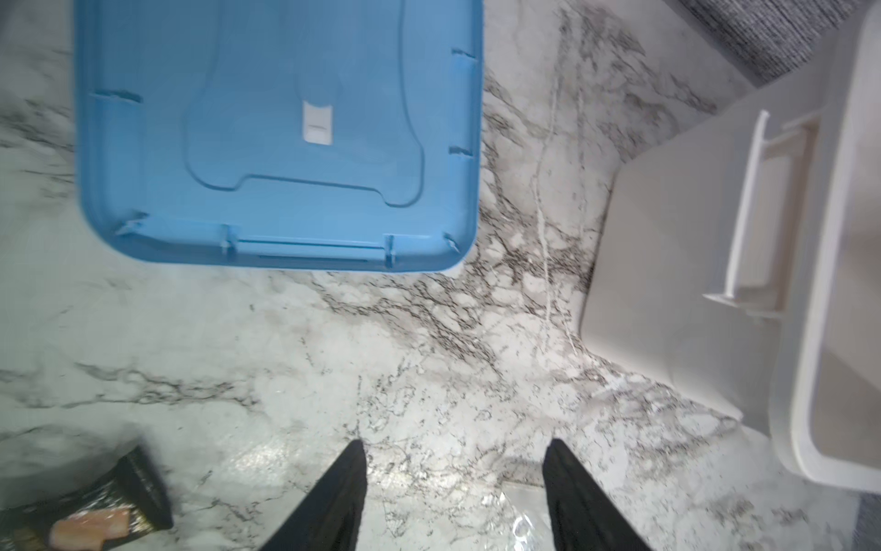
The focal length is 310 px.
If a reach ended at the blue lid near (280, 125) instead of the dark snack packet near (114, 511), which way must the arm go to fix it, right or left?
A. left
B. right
A. left
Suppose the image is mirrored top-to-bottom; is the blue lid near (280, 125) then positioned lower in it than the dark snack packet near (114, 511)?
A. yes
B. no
A. yes
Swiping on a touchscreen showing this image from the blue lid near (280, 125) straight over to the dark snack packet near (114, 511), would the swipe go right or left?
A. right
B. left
B. left
